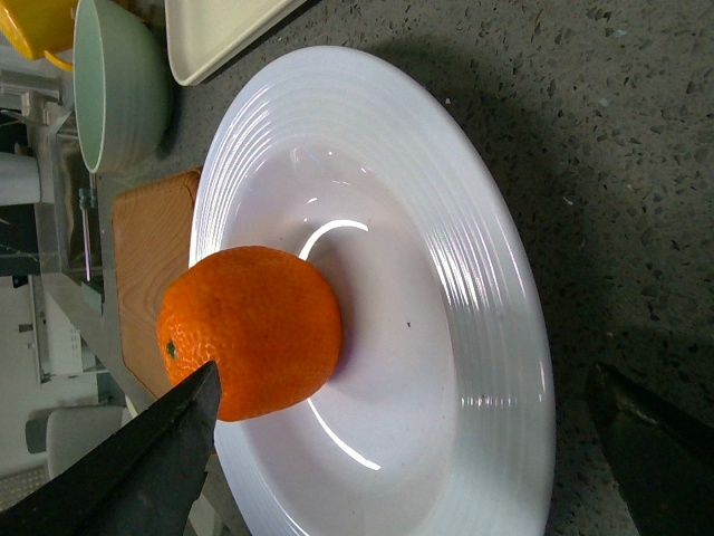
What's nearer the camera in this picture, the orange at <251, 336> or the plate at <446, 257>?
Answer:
the plate
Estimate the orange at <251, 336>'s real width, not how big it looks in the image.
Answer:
roughly 72 mm
